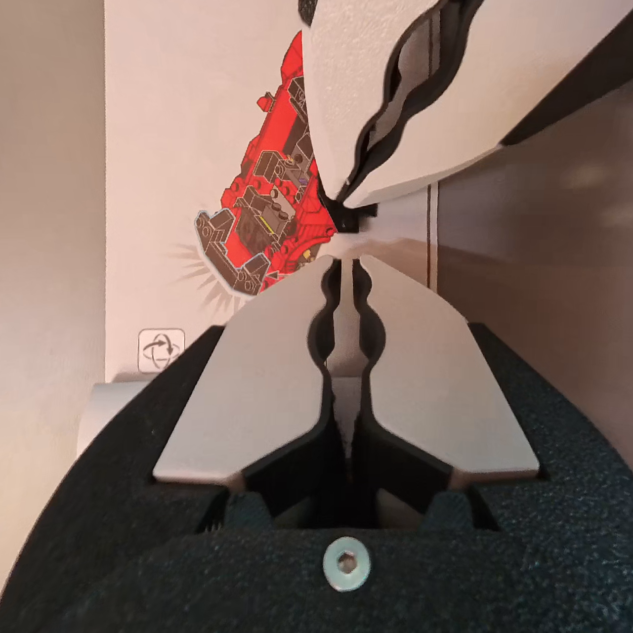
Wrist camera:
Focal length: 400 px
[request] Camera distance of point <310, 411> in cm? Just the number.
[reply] 7.6
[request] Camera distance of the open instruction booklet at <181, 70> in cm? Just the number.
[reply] 14.7
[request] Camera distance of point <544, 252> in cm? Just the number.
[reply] 16.2
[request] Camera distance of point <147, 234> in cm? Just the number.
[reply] 15.2
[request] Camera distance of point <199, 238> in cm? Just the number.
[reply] 15.3
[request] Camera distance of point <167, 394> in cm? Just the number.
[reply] 8.2
